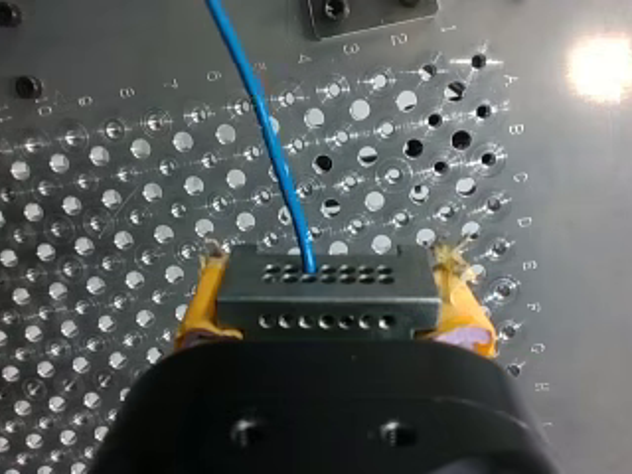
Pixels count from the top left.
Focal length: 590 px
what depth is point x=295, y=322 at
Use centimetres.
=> 11.1 cm.
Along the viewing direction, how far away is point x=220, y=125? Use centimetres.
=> 27.2 cm.
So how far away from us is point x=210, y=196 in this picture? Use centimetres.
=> 28.1 cm.
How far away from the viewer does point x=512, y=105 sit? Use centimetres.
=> 27.0 cm.
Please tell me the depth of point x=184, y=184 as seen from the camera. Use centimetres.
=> 28.1 cm.
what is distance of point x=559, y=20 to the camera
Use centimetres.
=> 25.9 cm.
